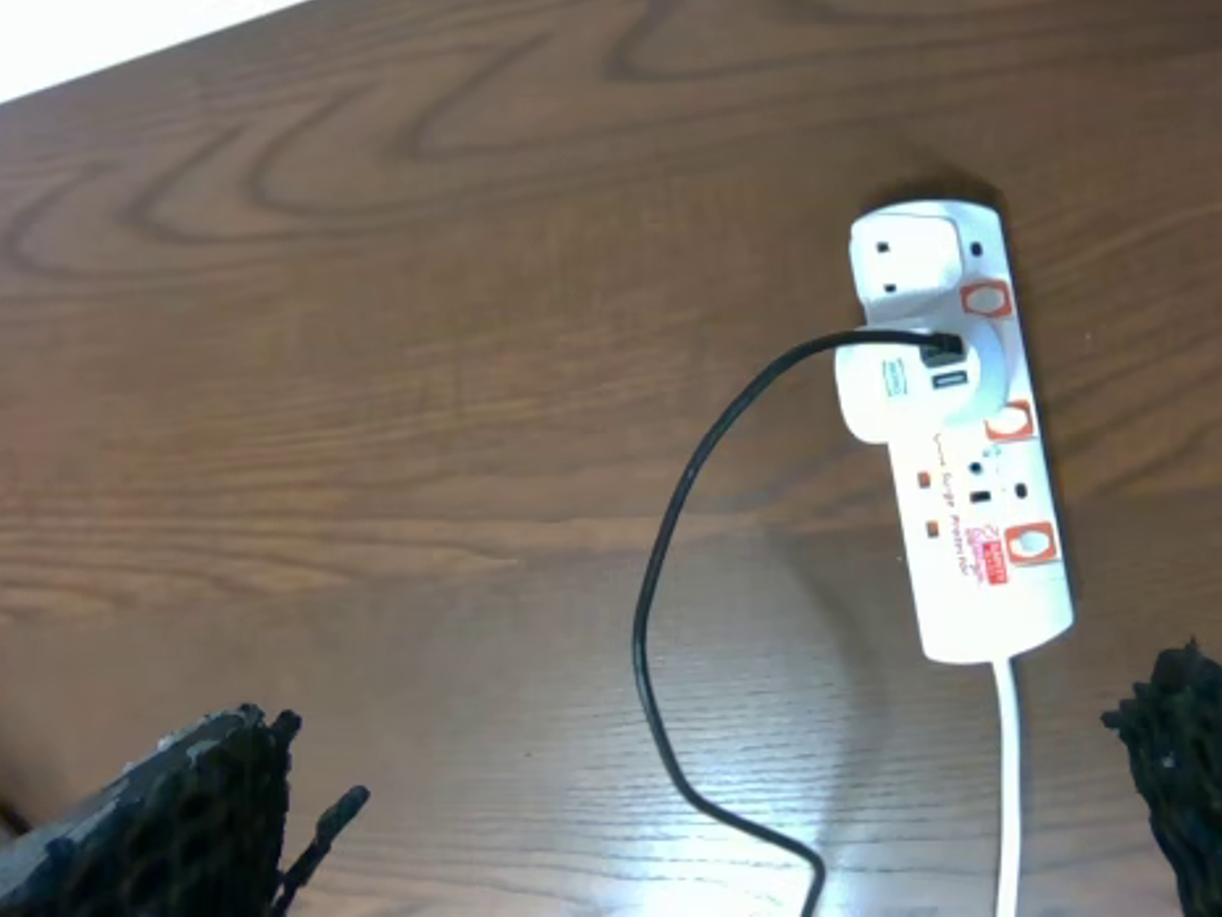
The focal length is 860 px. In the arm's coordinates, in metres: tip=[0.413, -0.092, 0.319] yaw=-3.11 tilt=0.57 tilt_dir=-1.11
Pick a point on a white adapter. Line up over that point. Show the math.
White adapter: at (944, 405)
Going straight down, the gripper lands at: (860, 571)
Error right in the picture ≈ 0.038 m
Error up in the picture ≈ 0.072 m
Picture right, in the arm's axes = (cos(yaw), sin(yaw)) = (cos(-3.11), sin(-3.11)) = (-1.000, -0.032)
Picture up, in the arm's axes = (-sin(yaw), cos(yaw)) = (0.032, -1.000)
Move = error right · picture right + error up · picture up = 0.038 · (-1.000, -0.032) + 0.072 · (0.032, -1.000) = (-0.036, -0.073) m
New position = tip + move = (0.413, -0.092) + (-0.036, -0.073) = (0.377, -0.165) m
Distance to move = √((-0.036)² + (-0.073)²) = 0.081 m
Already lined up (within 0.02 m)? 0.081 ≥ 0.02, so no
